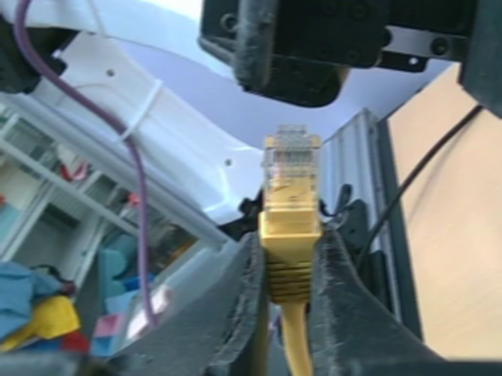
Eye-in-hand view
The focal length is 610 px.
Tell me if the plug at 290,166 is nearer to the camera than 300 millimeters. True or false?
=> true
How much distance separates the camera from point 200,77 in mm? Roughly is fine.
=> 814 millimeters
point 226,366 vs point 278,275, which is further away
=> point 278,275
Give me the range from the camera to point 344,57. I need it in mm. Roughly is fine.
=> 187 millimeters
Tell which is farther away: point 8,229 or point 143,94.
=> point 8,229
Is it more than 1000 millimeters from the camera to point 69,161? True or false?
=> true
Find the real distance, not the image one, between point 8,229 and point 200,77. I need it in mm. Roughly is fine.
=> 1485 millimeters
